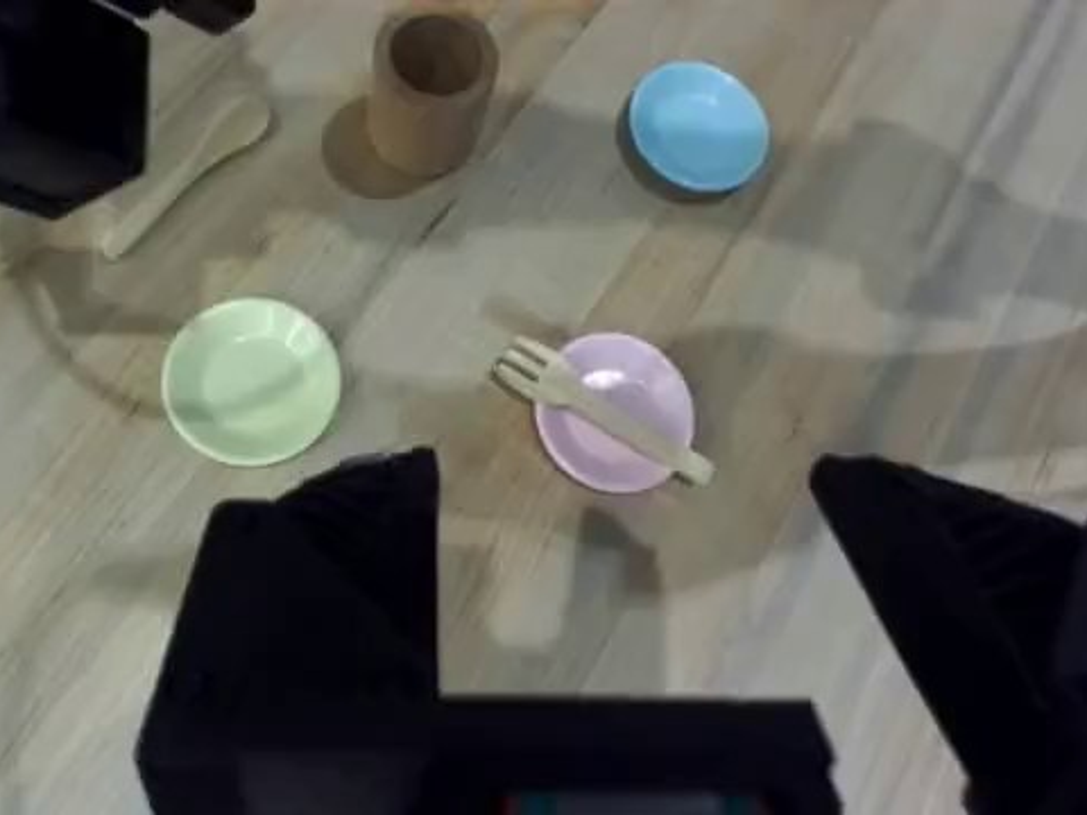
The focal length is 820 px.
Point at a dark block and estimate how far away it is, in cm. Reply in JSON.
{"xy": [44, 103], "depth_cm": 19.5}
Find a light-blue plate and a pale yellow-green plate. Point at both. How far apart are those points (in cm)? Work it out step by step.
Light-blue plate: at (698, 123), depth ≈ 45.3 cm
Pale yellow-green plate: at (250, 383), depth ≈ 37.9 cm
Difference in the image plane ≈ 27.2 cm
Depth difference = 45.3 − 37.9 = 7.4 cm
Total distance = √(difference in the image plane² + depth difference²) = √(27.2² + 7.4²) = 28.2 cm
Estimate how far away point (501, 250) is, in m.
0.42
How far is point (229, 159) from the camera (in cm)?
41.2
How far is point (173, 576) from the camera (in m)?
0.36
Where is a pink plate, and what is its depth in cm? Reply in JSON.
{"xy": [635, 367], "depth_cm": 40.6}
